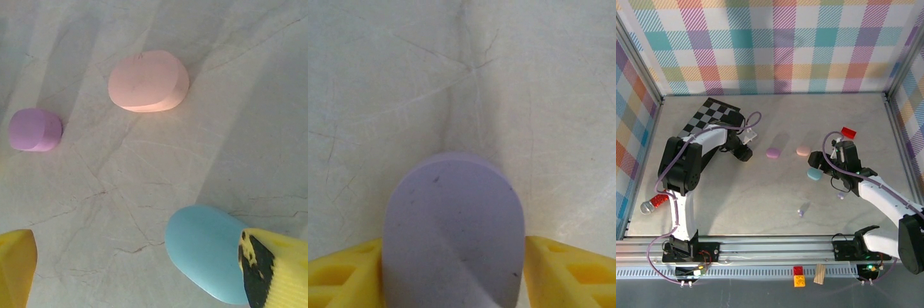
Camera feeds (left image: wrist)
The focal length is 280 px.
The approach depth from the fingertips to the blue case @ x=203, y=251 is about 4.1 cm.
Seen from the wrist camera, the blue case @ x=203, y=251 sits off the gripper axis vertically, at 5.0 cm down.
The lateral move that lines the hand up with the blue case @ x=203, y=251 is 3.7 cm right.
